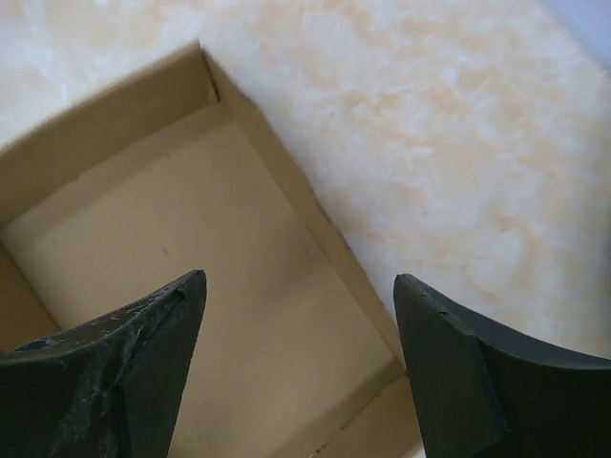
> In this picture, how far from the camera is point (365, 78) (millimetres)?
282 millimetres
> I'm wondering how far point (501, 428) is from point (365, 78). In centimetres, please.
26.2 centimetres
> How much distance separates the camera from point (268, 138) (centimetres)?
22.5 centimetres
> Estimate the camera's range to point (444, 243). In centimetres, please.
28.1 centimetres
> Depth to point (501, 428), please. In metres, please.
0.070 metres
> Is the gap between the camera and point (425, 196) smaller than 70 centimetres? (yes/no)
yes
